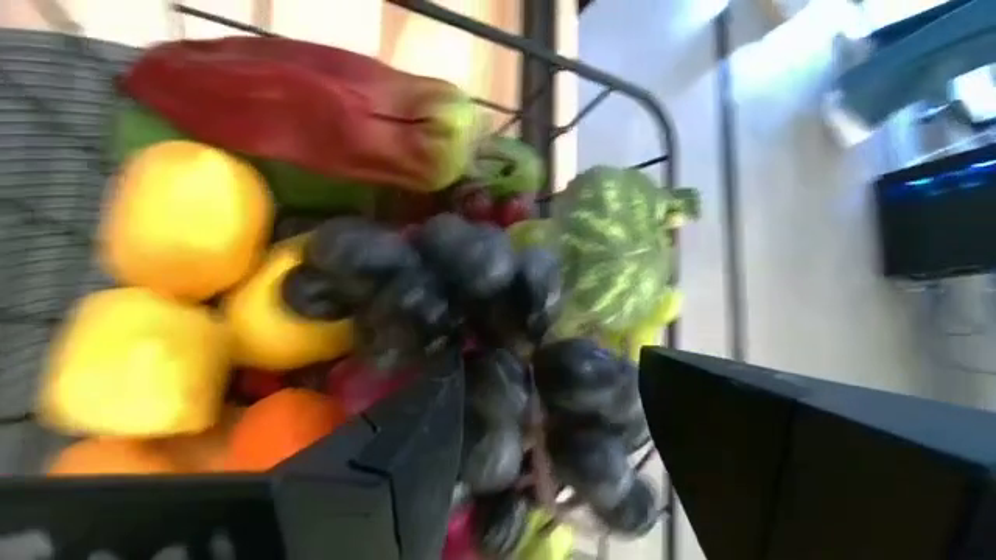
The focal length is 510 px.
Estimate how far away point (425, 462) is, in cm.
7.2
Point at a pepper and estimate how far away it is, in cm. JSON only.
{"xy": [291, 101], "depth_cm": 16.1}
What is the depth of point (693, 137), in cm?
178.0
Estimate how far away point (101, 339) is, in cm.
13.9
